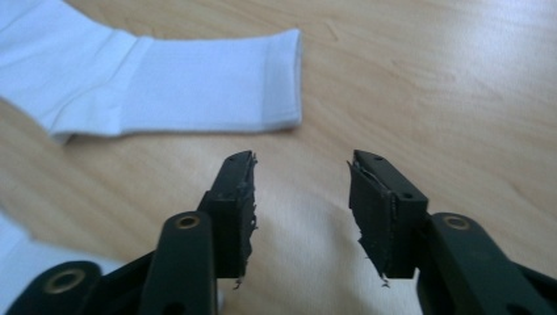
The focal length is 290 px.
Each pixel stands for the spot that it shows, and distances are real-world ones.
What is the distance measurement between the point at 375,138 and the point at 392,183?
0.08m

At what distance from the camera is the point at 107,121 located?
6.12 inches

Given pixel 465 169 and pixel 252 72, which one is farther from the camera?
pixel 252 72

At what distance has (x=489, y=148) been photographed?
0.14 m

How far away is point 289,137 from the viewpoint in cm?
15.4

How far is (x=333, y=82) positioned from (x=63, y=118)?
0.511 feet

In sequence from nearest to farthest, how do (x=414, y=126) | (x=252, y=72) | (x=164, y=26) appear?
(x=414, y=126) → (x=252, y=72) → (x=164, y=26)

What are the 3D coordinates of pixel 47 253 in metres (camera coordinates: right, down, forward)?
(-0.109, 0.046, 0.135)

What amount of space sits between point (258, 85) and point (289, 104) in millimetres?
25

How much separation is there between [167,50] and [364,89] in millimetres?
129

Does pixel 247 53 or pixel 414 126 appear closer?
pixel 414 126

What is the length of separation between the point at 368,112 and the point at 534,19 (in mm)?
132

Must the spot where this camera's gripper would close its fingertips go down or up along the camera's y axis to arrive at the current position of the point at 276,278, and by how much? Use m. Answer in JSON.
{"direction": "down", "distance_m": 0.046}

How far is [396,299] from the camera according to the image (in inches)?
4.55

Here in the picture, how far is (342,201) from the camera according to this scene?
13.6 cm

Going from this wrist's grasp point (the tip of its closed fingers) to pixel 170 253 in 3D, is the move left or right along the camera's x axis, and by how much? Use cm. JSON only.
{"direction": "left", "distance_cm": 3.1}

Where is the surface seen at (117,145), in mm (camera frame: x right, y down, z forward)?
(-91, -7, 160)

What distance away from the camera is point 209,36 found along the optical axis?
196 mm

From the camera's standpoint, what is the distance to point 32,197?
0.490ft

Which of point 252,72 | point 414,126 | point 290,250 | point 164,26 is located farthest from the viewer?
point 164,26

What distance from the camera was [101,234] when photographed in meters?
0.14

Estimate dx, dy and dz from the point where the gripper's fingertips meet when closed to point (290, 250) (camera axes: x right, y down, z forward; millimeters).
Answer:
(-3, 35, 15)

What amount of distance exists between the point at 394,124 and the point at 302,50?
0.247 ft

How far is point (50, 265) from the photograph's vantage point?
0.13 meters

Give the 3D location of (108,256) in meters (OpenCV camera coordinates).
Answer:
(-0.079, 0.046, 0.132)

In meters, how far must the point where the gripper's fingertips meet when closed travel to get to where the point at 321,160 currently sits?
0.04

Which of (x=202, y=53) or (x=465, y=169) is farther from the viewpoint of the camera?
(x=202, y=53)
